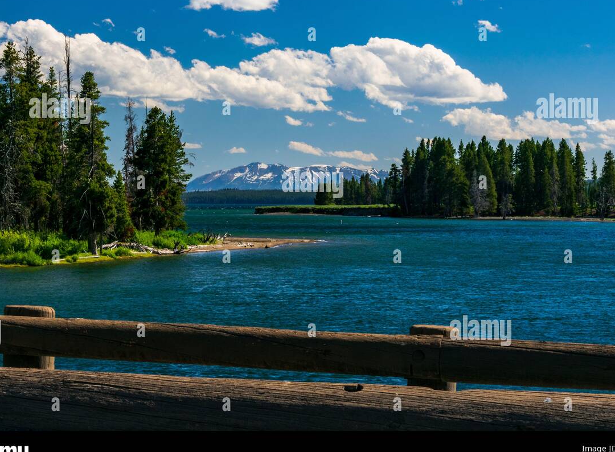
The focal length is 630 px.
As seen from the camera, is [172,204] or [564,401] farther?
[172,204]

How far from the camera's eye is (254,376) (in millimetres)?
18571

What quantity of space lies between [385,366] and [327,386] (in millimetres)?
489

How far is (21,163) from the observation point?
64658 millimetres

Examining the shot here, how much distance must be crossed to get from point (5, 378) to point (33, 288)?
120ft

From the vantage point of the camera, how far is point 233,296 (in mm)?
37251

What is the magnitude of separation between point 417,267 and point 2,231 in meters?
37.8

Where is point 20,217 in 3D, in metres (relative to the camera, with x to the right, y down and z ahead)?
(-29.44, -0.85, 65.18)

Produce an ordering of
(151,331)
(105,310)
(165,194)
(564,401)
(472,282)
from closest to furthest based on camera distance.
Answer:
(564,401), (151,331), (105,310), (472,282), (165,194)

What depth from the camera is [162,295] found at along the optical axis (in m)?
37.2

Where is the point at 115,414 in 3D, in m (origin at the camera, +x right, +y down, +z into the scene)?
(-1.30, 1.28, 4.35)

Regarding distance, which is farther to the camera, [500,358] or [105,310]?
[105,310]

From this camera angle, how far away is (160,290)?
39.1m

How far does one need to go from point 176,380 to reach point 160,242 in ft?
217

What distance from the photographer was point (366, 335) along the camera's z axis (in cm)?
460

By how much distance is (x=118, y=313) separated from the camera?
3049 centimetres

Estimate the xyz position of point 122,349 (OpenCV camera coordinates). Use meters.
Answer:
(-1.42, 0.95, 4.91)

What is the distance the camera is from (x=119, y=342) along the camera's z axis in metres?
4.91

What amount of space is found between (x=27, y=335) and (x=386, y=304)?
98.9 ft

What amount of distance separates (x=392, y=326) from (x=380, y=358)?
23688mm

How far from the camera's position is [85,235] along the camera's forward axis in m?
58.1

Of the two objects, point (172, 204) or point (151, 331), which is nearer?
point (151, 331)

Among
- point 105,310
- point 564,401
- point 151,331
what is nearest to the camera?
point 564,401
